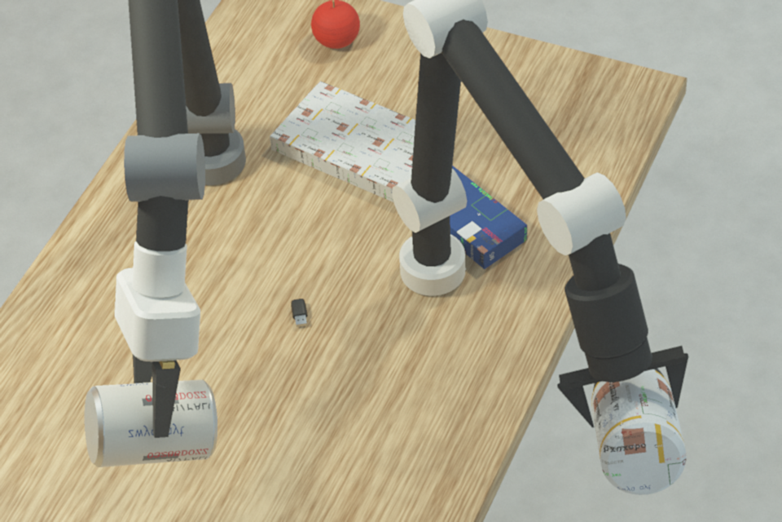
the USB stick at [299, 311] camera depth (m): 2.18
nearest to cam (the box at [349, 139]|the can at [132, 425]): can
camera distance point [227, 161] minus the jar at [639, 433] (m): 0.46
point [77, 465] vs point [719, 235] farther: point [719, 235]
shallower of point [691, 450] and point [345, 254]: point [345, 254]
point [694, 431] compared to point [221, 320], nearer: point [221, 320]
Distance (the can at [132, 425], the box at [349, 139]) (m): 0.65
